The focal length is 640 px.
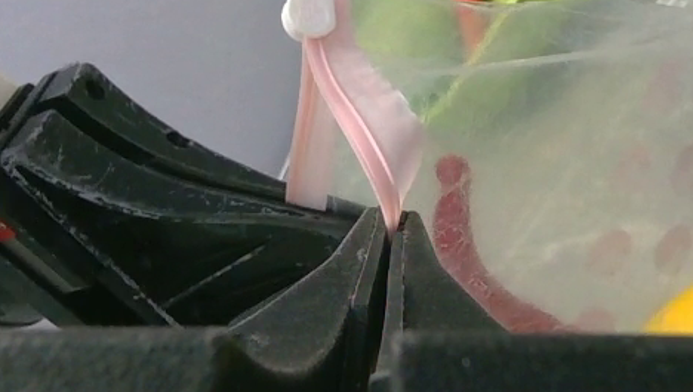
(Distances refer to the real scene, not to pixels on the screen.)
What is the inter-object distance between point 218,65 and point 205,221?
0.585 metres

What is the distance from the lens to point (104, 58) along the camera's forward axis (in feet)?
2.334

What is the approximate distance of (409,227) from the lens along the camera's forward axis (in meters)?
0.130

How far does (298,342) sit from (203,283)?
0.156 m

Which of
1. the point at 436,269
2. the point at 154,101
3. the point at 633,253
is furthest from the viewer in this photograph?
the point at 154,101

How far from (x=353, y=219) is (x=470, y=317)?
147 millimetres

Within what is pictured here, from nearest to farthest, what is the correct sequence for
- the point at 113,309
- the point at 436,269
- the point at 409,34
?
the point at 436,269
the point at 409,34
the point at 113,309

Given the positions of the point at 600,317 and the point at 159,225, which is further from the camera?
the point at 600,317

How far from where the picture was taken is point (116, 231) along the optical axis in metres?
0.212

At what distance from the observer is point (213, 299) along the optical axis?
0.754ft

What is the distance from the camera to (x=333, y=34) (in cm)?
18.7

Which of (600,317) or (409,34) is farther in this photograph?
(600,317)

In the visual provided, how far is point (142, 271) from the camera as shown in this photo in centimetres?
21.9

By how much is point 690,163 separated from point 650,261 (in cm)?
4.5

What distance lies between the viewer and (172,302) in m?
0.226

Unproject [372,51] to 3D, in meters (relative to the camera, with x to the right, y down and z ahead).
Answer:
(0.008, -0.044, 0.193)

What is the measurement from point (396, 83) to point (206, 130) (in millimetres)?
632

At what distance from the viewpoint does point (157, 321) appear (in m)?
0.225

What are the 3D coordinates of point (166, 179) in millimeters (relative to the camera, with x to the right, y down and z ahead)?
(-59, -6, 219)

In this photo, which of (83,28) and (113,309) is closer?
(113,309)

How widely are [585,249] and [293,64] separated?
599mm

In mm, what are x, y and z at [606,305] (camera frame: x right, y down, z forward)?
(109, 46, 263)

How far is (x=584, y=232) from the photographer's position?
0.259 meters
